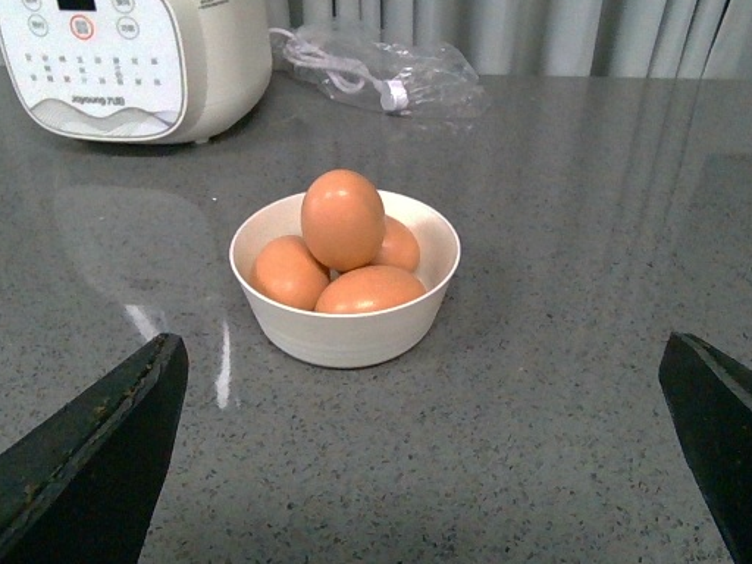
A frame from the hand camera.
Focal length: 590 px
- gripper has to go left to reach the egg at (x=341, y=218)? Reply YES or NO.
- YES
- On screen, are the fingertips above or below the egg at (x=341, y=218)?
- below
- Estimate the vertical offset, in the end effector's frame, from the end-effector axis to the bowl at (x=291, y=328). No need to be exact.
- down: 11 centimetres
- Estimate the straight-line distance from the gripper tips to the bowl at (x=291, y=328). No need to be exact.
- 18 centimetres
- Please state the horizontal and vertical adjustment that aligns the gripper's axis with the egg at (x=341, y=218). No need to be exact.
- left: 2 centimetres / down: 7 centimetres
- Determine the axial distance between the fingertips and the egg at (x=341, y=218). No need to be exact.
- 17 centimetres
